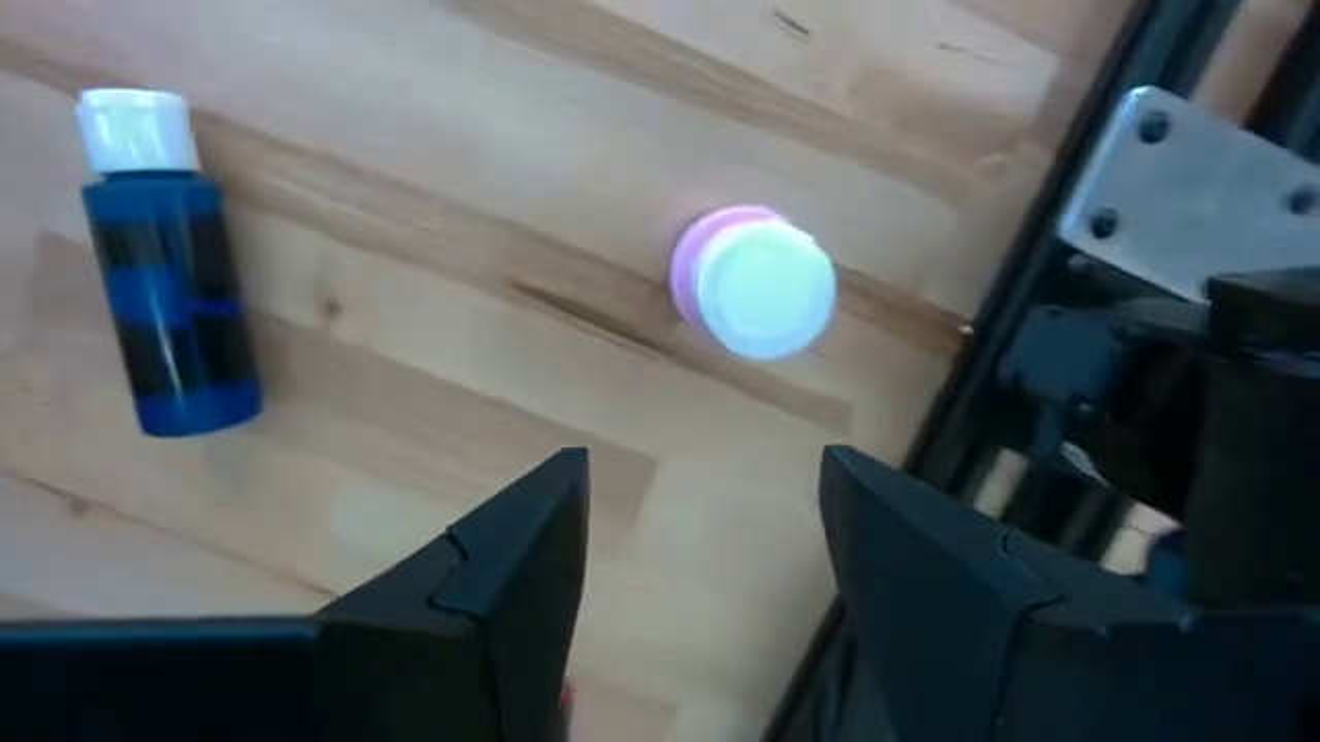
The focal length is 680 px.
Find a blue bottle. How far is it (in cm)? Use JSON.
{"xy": [166, 289], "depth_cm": 19.1}
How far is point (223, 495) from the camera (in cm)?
23.8
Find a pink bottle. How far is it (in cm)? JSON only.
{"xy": [755, 283], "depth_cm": 12.7}
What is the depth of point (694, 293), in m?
0.136
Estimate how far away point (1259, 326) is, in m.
0.124
